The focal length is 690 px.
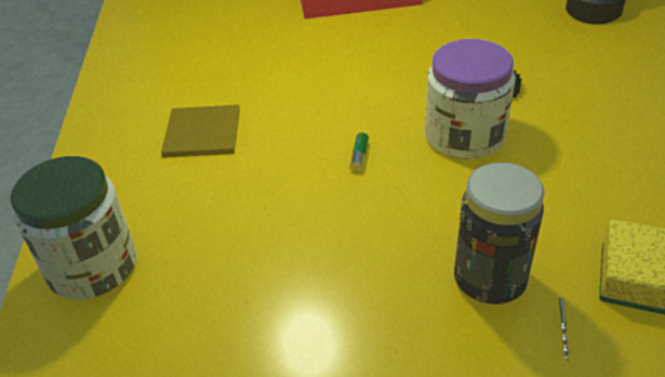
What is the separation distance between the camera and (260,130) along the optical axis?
0.78 metres

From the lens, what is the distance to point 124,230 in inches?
24.03

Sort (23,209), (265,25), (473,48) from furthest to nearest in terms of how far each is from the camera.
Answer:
1. (265,25)
2. (473,48)
3. (23,209)

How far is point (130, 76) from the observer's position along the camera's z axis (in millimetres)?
877

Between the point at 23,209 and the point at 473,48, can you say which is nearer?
the point at 23,209

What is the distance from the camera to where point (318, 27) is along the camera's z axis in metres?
0.94

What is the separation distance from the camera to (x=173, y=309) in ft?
1.98

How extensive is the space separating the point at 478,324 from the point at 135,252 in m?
0.32

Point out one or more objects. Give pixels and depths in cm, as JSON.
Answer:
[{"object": "battery", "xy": [359, 152], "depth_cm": 72.4}]

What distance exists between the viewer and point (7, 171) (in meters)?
1.93

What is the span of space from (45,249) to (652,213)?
0.55 meters

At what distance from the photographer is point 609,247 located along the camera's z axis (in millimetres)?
591

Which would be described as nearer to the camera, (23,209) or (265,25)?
(23,209)

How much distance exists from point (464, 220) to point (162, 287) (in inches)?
10.84

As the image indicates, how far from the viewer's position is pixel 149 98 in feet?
2.76

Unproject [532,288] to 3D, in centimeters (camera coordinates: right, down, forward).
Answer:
(17.2, 8.6, 60.2)

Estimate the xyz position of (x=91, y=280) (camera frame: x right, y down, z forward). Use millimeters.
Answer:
(-210, 80, 594)

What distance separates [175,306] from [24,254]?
174 millimetres
